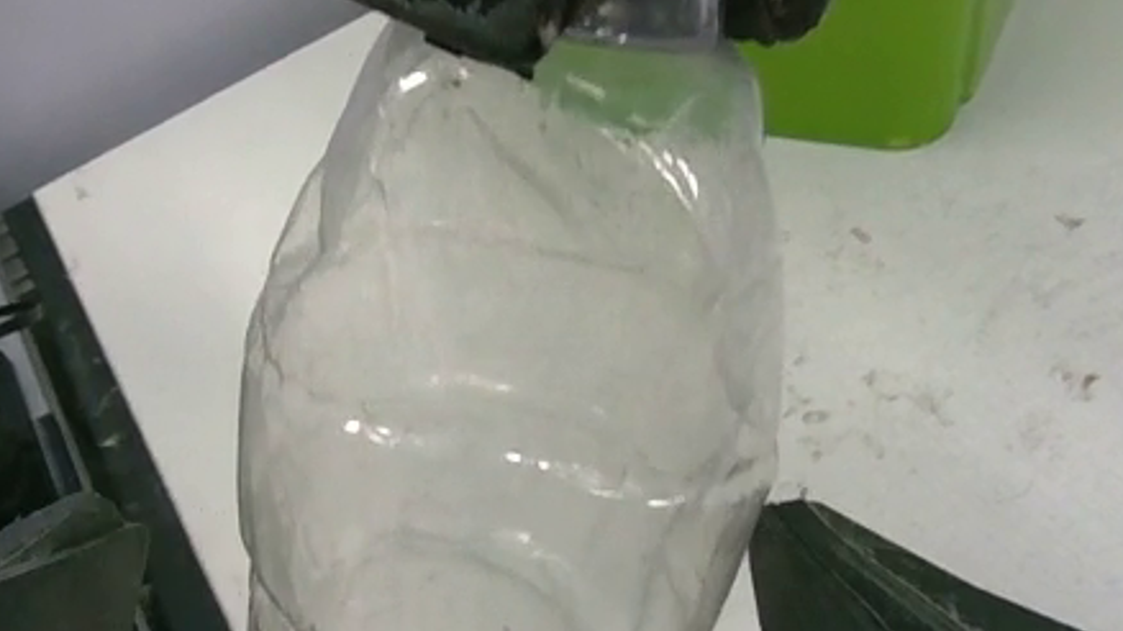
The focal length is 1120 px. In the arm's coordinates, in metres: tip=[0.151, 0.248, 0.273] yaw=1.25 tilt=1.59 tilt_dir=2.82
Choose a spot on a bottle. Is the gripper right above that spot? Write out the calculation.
Bottle: pixel (514, 409)
Where the gripper would land: (441, 519)
Offset right in the image ≈ 0.018 m
Offset up in the image ≈ -0.013 m (measured in the arm's xy plane; from this camera angle, the point appears above the landing spot)
Image right, in the arm's axes = (cos(yaw), sin(yaw)) = (cos(1.25), sin(1.25)) = (0.315, 0.949)
Image up, in the arm's axes = (-sin(yaw), cos(yaw)) = (-0.949, 0.315)
Move = offset right × image right + offset up × image up = 0.018 × (0.315, 0.949) + (-0.013) × (-0.949, 0.315) = (0.018, 0.013) m
Goal = tip + move = (0.151, 0.248) + (0.018, 0.013) = (0.169, 0.261) m
Length of the move = √(0.018² + 0.013²) = 0.022 m
Lined up (within 0.02 m)? 0.022 ≥ 0.02, so no
